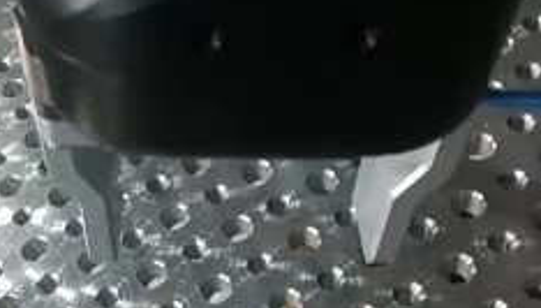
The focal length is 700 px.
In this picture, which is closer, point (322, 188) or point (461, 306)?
point (461, 306)

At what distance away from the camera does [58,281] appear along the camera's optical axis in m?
0.20

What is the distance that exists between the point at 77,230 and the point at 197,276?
0.04 metres

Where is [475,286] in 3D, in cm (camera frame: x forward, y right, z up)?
(18.6, 5.2, -3.4)

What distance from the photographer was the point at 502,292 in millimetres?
184

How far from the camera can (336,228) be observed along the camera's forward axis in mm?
201

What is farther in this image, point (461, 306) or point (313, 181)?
point (313, 181)

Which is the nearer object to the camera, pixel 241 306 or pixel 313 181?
pixel 241 306

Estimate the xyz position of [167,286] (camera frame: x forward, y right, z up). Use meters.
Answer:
(0.197, -0.029, -0.038)

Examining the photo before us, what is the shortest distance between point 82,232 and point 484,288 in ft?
0.38

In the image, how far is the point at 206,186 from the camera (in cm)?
21.6

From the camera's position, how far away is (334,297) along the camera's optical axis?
0.619 feet

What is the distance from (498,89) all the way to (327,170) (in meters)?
0.06

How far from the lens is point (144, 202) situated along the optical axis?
0.707 feet

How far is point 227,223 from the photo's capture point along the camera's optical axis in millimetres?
207

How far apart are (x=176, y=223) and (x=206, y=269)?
0.063 feet

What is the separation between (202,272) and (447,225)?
0.225ft

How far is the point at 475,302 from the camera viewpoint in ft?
0.60

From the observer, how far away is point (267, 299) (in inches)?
7.51

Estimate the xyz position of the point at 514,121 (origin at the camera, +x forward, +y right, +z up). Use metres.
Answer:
(0.218, 0.071, 0.009)
